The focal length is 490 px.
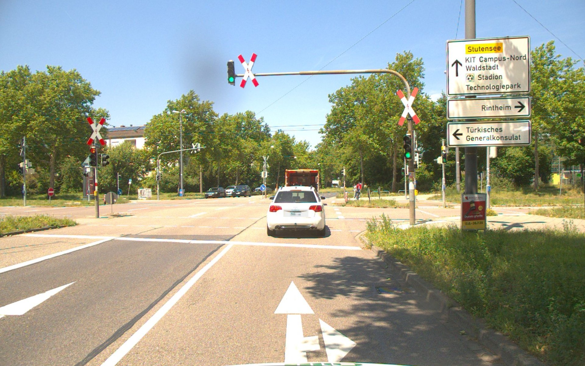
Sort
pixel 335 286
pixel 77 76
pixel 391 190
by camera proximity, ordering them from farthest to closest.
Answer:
1. pixel 77 76
2. pixel 391 190
3. pixel 335 286

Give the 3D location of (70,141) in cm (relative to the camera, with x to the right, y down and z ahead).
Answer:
(-2946, -484, 6399)

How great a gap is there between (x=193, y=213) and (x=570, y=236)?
17.1 meters

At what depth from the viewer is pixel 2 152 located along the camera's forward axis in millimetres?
60508

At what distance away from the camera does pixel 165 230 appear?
16553 millimetres

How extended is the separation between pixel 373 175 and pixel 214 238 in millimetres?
56358

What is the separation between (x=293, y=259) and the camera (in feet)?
32.8

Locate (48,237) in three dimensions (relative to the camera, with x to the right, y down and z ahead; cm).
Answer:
(-734, 162, 1450)

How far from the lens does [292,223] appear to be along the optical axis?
13649 mm

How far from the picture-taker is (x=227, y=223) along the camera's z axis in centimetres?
1897

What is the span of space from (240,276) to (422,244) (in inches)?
138

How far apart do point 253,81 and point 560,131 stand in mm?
39505

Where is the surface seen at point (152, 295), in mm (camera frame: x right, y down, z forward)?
(-2014, 1523, 6832)

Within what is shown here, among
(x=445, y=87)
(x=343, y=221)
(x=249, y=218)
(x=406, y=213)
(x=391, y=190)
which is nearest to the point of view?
(x=445, y=87)

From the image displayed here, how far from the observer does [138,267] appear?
928cm

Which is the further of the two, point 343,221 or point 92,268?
point 343,221

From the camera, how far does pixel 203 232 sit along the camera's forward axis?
1587cm

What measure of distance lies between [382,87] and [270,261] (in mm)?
50239

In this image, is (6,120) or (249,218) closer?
(249,218)

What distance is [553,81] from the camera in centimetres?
4520

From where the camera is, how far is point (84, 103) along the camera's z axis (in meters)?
63.6

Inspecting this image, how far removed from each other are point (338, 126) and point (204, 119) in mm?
20096

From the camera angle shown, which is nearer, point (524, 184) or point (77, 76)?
point (524, 184)
